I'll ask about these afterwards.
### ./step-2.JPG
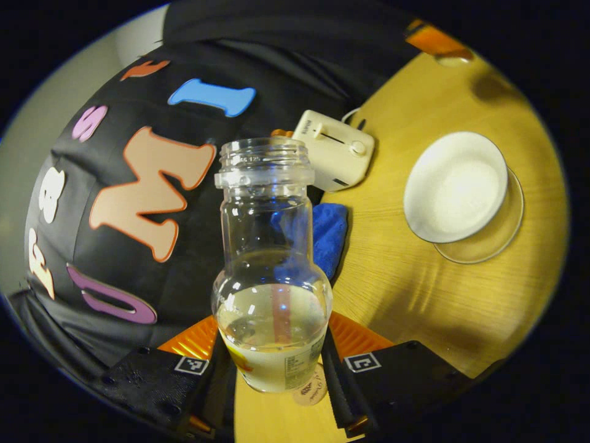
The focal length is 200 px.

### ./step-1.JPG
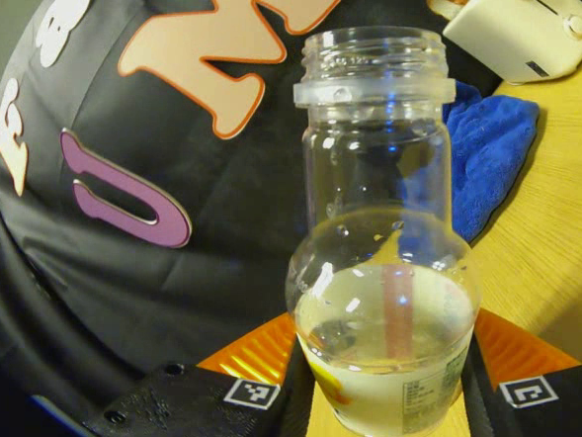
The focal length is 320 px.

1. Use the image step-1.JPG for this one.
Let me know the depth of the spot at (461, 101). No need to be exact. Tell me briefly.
Its depth is about 399 mm.
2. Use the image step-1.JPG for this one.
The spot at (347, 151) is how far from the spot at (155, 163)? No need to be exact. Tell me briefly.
553 mm
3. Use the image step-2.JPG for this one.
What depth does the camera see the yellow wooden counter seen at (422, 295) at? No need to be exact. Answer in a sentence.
The camera is 129 mm from the yellow wooden counter seen at (422, 295).
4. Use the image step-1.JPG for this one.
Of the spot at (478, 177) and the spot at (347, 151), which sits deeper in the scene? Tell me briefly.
The spot at (478, 177) is more distant.
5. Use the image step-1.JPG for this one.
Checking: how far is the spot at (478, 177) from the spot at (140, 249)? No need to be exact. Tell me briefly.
650 mm or so.
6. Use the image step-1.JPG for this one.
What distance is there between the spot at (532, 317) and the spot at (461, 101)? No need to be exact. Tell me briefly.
That's roughly 393 mm.
